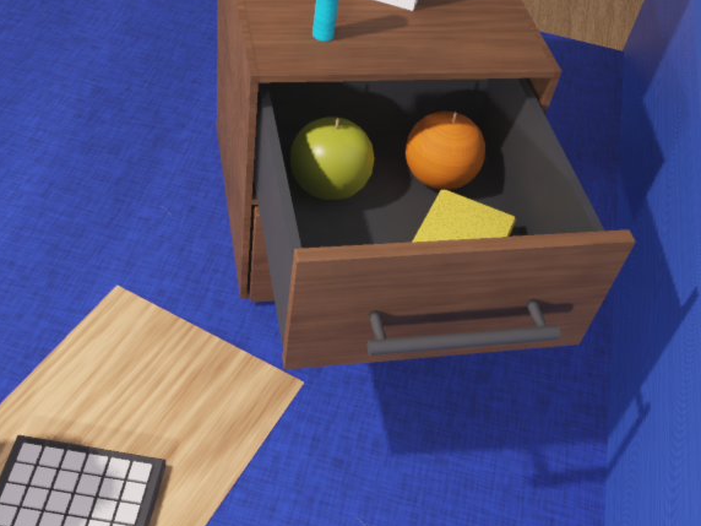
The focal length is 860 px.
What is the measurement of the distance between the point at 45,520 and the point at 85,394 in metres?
0.132

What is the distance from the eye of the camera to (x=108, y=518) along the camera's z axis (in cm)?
69.0

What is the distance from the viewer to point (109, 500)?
27.56 inches

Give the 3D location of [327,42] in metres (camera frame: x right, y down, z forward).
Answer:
(-0.019, -0.185, 0.720)

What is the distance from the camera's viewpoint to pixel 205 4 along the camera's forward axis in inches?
48.48

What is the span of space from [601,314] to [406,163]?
283mm

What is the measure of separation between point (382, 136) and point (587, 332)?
30.2 cm

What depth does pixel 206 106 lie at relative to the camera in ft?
3.546

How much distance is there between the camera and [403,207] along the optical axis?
0.791 m

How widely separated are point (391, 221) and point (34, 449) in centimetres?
36.8

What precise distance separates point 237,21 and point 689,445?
50.1 centimetres

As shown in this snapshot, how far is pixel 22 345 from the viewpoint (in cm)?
81.1

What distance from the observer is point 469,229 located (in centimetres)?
74.1

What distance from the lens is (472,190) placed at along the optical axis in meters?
0.819

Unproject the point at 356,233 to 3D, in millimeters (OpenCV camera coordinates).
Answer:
(5, -26, 762)

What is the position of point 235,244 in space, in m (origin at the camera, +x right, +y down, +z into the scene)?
(-0.120, -0.019, 0.893)

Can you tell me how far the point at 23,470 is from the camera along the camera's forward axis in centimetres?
70.8

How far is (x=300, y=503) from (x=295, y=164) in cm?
29.5
